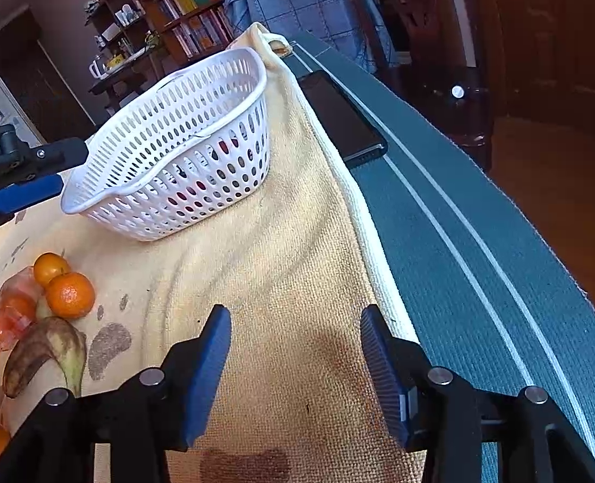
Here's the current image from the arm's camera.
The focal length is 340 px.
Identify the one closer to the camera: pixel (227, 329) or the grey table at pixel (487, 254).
pixel (227, 329)
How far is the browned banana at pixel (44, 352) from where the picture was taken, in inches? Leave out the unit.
7.5
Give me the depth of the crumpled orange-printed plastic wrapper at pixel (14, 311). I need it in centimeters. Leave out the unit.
20.8
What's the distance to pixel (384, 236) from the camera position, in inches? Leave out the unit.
6.9
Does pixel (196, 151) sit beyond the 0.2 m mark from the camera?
nope
